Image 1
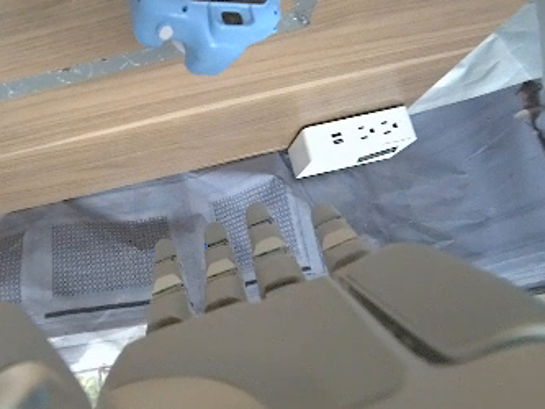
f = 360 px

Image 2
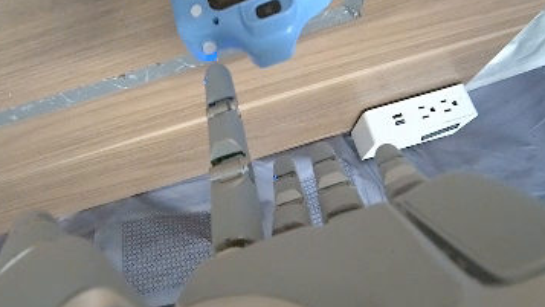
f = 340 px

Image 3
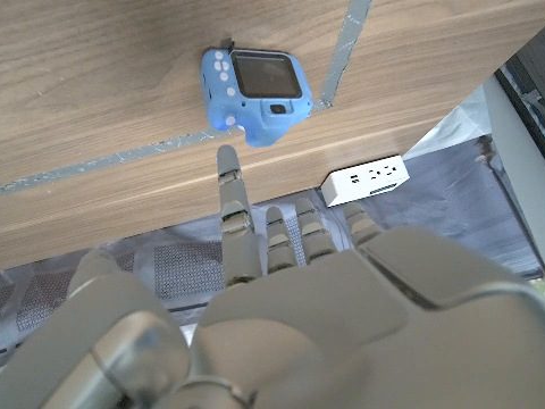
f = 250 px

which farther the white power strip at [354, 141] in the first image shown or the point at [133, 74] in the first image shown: white power strip at [354, 141] in the first image shown
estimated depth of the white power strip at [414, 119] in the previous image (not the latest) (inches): 18.2
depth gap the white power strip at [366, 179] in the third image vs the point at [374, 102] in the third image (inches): 6.8
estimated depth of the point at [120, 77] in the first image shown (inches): 11.0
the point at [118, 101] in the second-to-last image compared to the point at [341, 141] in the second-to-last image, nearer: point at [118, 101] in the second-to-last image
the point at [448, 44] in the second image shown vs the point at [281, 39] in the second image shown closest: point at [281, 39] in the second image shown
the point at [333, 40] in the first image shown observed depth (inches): 13.6
